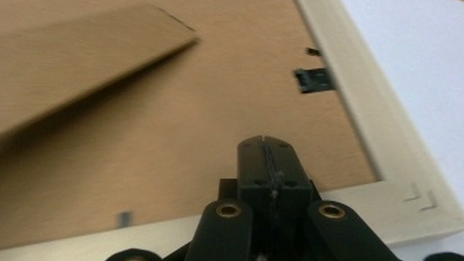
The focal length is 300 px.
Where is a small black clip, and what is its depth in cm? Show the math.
Pixel: (314, 80)
Edge pixels: (297, 80), (330, 80)
Size in pixels = 330 − 297 = 33 px
True size ≈ 1.8 cm
Depth = focal length × true size / size in pixels = 300 × 1.8 / 33 = 16.4 cm
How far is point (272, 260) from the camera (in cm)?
8.2
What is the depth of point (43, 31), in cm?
16.2
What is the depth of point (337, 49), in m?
0.173
